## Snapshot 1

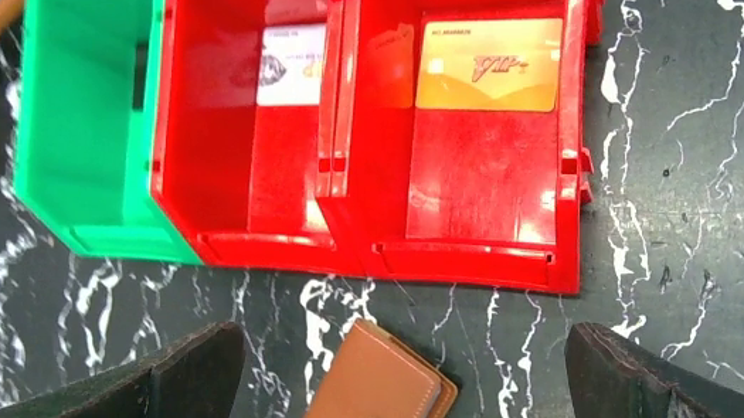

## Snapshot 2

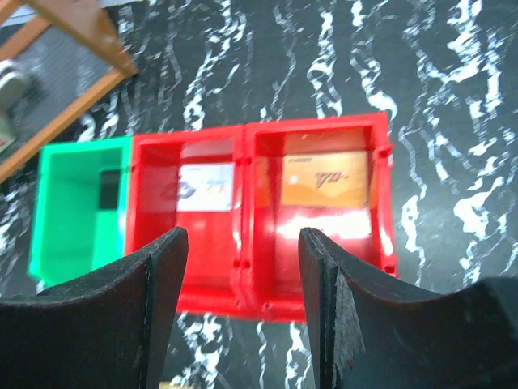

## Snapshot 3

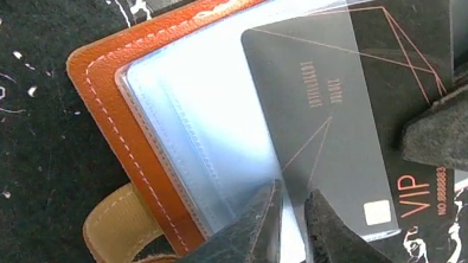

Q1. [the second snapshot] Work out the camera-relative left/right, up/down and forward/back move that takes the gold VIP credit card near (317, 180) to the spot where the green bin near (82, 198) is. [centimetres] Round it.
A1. left by 28 centimeters, down by 2 centimeters, forward by 5 centimeters

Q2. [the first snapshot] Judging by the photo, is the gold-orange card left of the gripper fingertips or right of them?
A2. right

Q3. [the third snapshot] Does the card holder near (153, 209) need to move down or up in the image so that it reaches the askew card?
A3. up

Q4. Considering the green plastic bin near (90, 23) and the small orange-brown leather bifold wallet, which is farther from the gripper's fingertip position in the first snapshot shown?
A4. the green plastic bin

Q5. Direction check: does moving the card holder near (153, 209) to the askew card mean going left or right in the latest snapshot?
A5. right

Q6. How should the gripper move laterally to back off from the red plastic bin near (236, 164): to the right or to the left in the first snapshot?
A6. right

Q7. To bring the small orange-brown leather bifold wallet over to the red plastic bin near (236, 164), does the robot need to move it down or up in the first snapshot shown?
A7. up

